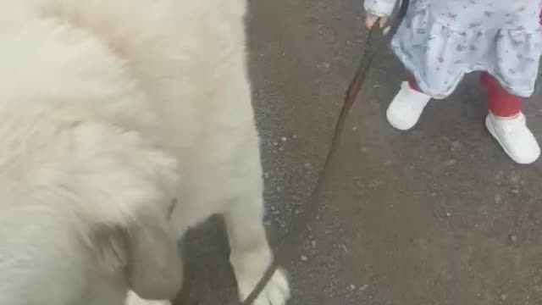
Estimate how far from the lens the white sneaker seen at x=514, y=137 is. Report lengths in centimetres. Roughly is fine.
237 centimetres

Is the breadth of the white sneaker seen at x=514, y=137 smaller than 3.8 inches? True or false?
True

